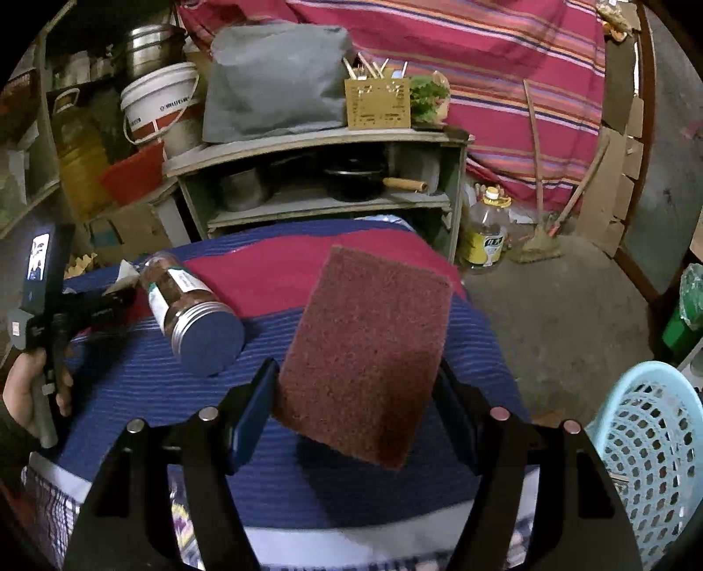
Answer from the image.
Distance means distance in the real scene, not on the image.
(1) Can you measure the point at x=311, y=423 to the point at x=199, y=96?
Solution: 1.014 meters
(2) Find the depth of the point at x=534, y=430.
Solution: 0.063 meters
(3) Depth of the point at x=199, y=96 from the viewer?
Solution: 0.629 meters
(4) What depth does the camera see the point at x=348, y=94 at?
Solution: 0.509 meters
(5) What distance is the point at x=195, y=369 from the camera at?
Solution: 0.170 meters
